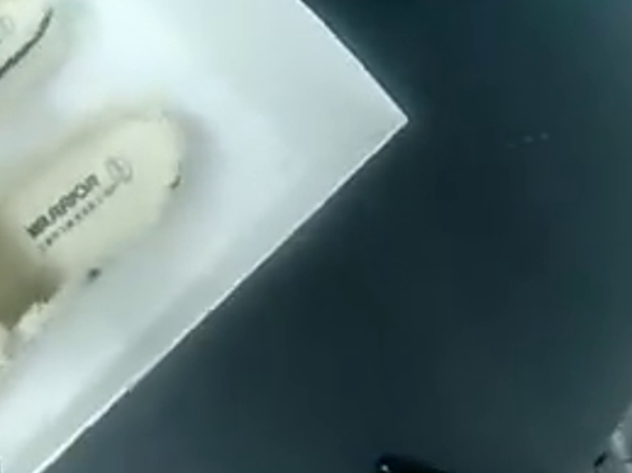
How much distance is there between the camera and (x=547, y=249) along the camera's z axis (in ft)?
1.383

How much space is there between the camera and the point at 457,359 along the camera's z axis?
14.74 inches

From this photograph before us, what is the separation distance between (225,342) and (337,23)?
0.873 ft

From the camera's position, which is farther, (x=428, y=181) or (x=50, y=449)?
(x=428, y=181)

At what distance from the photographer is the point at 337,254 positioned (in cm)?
36.2

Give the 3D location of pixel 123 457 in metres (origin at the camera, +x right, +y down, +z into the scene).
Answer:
(-0.118, 0.143, 0.293)

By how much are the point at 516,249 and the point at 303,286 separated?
0.622 ft

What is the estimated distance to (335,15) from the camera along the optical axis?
15.80 inches

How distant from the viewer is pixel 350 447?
340 mm

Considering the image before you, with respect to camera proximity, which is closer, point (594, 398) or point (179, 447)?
point (179, 447)

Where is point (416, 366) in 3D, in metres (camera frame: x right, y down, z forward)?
(0.076, 0.091, 0.364)

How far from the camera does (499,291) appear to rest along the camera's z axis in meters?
0.397

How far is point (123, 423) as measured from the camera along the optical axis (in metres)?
0.296

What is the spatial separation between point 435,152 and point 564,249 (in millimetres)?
150

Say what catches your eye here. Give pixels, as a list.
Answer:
- white box (291, 49)

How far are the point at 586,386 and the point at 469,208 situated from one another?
19.5 cm

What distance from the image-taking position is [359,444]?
34.2cm

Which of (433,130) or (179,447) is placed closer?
(179,447)
